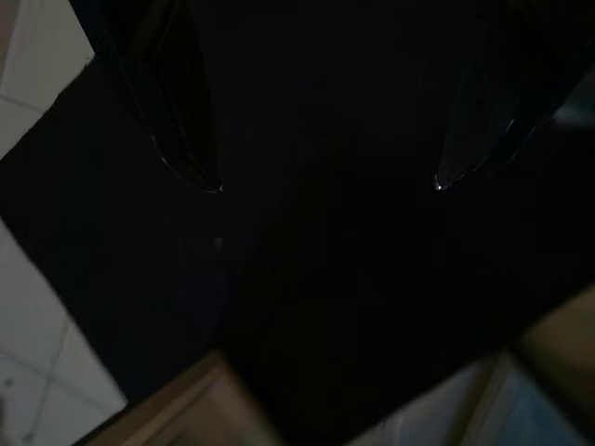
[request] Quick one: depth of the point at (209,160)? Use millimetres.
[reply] approx. 100 millimetres
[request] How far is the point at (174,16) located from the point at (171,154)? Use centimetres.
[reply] approx. 2.9 centimetres
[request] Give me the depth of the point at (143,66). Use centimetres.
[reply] approx. 6.6 centimetres
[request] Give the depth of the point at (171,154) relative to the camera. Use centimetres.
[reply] approx. 8.7 centimetres
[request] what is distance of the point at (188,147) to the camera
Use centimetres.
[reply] approx. 8.6 centimetres
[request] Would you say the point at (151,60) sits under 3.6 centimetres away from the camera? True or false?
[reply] false
